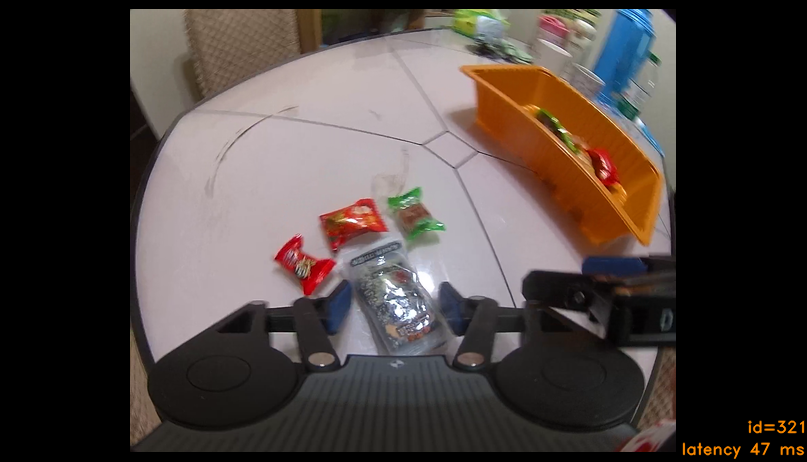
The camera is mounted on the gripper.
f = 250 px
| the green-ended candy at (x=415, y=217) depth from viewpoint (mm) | 195 |
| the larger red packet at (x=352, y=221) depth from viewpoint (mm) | 183 |
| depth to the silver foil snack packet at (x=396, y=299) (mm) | 145 |
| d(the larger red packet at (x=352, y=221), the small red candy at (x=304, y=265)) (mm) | 47 |
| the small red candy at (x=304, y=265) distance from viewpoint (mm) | 165 |
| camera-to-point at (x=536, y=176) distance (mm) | 257 |
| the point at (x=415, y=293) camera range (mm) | 147 |
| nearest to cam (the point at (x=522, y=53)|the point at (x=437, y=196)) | point at (x=437, y=196) |
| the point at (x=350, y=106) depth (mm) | 294 |
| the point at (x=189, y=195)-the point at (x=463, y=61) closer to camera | point at (x=189, y=195) |
